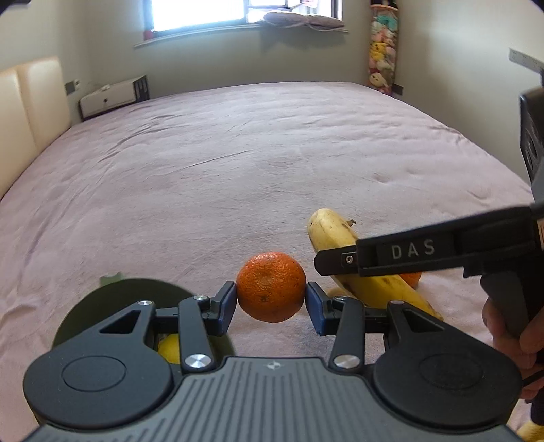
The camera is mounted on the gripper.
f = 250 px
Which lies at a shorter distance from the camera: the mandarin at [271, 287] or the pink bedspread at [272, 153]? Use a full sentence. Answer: Of the mandarin at [271, 287] and the pink bedspread at [272, 153], the camera is closer to the mandarin.
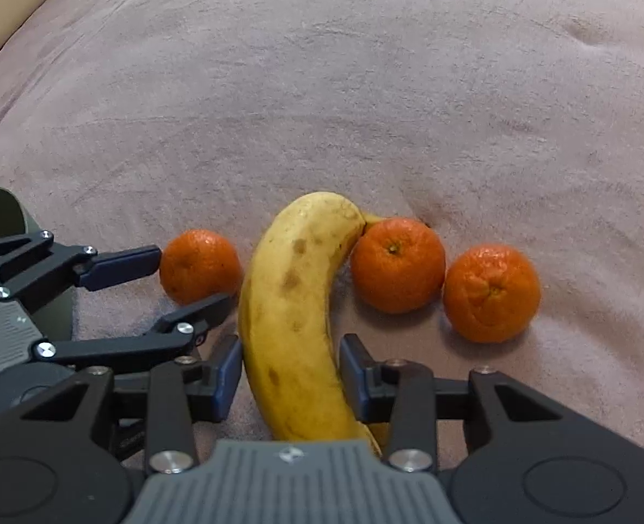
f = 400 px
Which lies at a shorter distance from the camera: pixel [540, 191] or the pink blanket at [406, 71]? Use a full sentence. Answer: Of pixel [540, 191] and the pink blanket at [406, 71], the camera is closer to pixel [540, 191].
